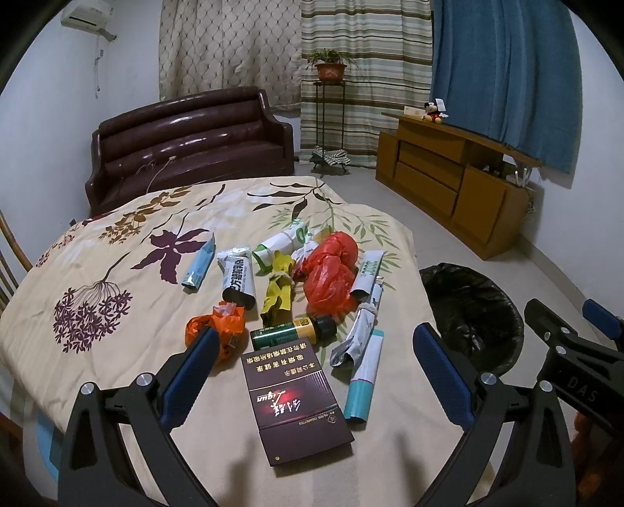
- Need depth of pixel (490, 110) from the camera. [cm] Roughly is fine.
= 118
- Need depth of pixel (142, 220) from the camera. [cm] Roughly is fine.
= 37
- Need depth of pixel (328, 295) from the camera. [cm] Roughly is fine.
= 20
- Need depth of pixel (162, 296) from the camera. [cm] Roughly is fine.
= 23
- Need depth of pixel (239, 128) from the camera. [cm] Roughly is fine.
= 208
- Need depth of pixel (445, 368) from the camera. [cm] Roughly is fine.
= 8
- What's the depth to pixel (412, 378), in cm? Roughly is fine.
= 17
